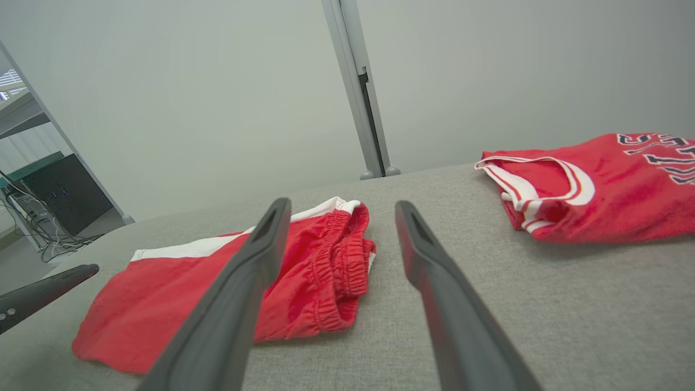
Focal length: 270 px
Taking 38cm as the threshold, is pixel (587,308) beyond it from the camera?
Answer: no
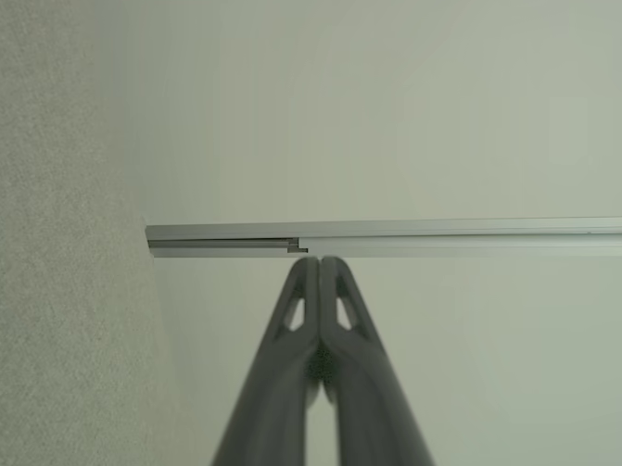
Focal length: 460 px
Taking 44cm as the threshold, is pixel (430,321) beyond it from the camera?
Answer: yes
